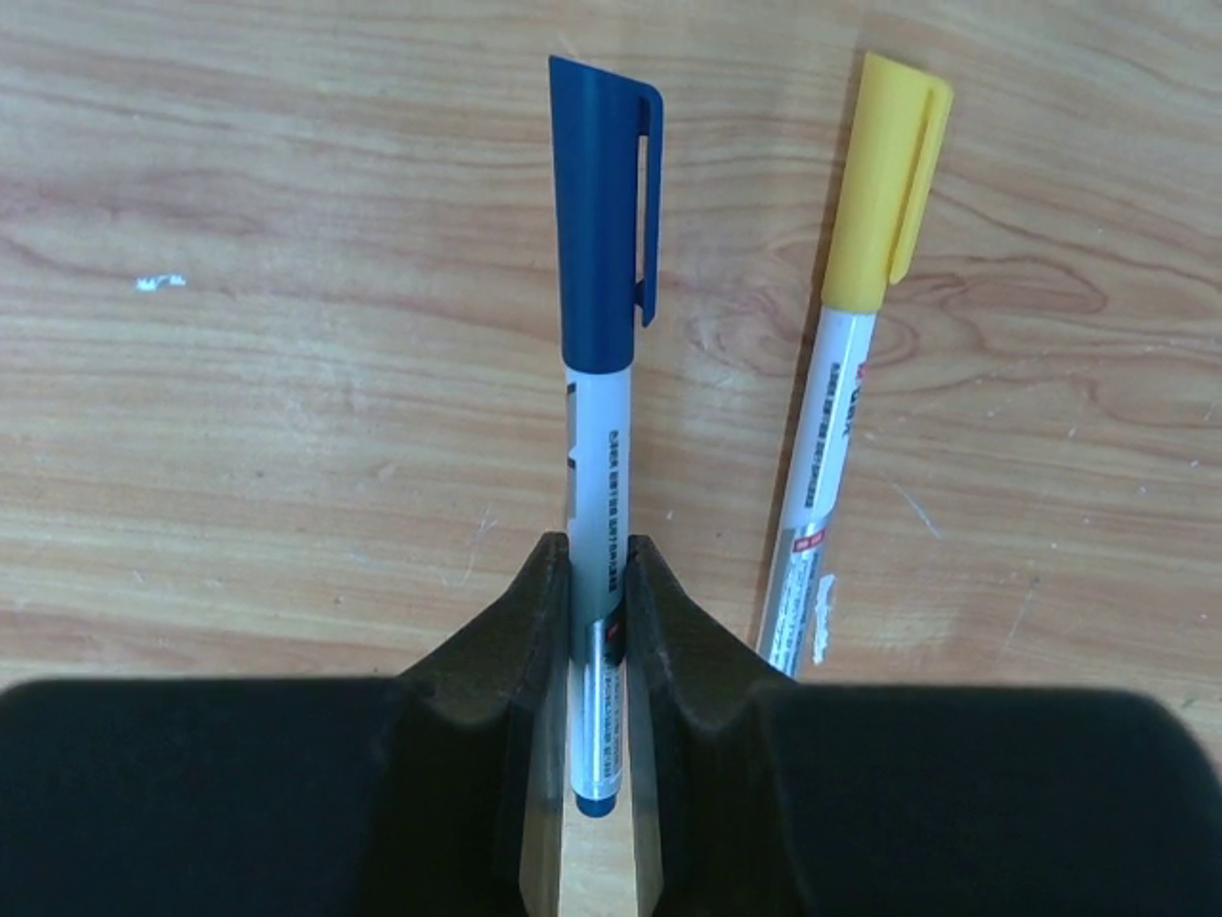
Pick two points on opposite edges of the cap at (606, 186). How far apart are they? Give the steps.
Physical size ≈ 3.9 cm
Endpoints: (606, 71), (606, 371)
Apparent size = 371 - 71 = 300 px
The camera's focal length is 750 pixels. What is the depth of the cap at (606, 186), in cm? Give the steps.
Depth = focal length · physical size / apparent size = 750 · 3.9 / 300 = 9.8 cm
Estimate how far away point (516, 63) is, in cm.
12.3
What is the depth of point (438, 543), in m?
0.161
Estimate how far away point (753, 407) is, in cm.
15.2
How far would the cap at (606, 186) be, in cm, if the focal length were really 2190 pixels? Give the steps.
Depth = focal length · physical size / apparent size = 2190 · 3.9 / 300 = 28.5 cm
